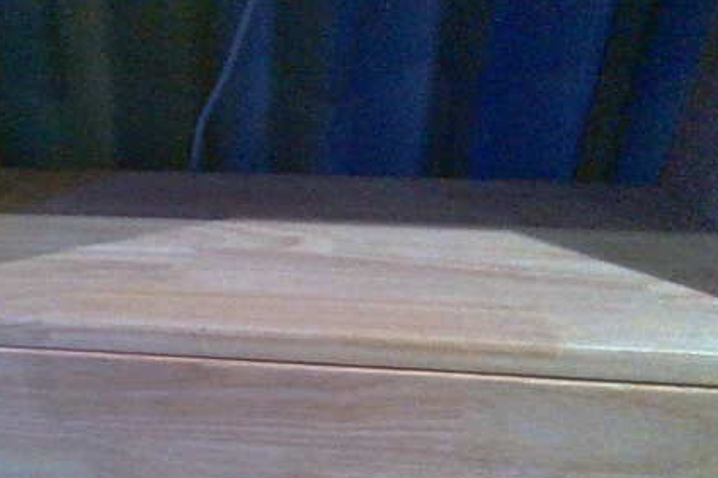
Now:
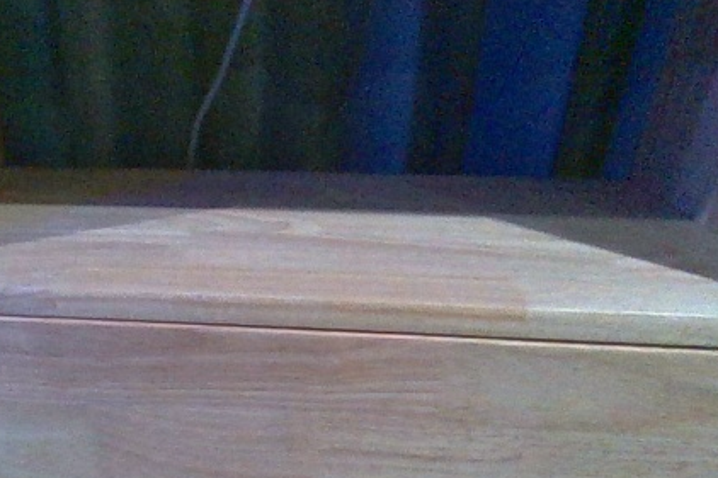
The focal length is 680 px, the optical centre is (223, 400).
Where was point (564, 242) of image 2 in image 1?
[592, 262]
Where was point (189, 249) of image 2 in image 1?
[192, 270]
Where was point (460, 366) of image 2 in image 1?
[482, 405]
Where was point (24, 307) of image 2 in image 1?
[16, 337]
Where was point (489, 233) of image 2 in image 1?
[511, 251]
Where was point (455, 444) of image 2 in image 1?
out of view
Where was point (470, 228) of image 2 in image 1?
[491, 245]
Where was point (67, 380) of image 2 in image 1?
[62, 413]
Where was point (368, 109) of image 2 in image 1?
[381, 108]
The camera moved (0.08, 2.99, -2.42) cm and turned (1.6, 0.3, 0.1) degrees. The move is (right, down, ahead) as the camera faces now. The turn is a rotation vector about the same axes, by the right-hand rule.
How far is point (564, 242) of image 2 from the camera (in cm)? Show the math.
Match in image 1: (592, 262)
Lens distortion: small
Without the rotation = (592, 262) rotated by (-1.6, -0.3, -0.1) degrees = (585, 281)
Parallax in y = 281 - 242 = 39 px
Pixels from centre = 281 - 400 = -119 px
Depth = (focal length · move down - pixels from centre · move ahead) / parallax = (680 · 2.99 - (-119) · (-2.42)) / 39 = (2033.2 - 287.98) / 39 = 1745.22 / 39 = 44.7 cm
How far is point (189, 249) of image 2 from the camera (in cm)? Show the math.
Match in image 1: (192, 270)
Lens distortion: small
Without the rotation = (192, 270) rotated by (-1.6, -0.3, -0.1) degrees = (188, 290)
Parallax in y = 290 - 249 = 41 px
Pixels from centre = 290 - 400 = -110 px
Depth = (focal length · move down - pixels from centre · move ahead) / parallax = (680 · 2.99 - (-110) · (-2.42)) / 41 = (2033.2 - 266.2) / 41 = 1767 / 41 = 43.1 cm
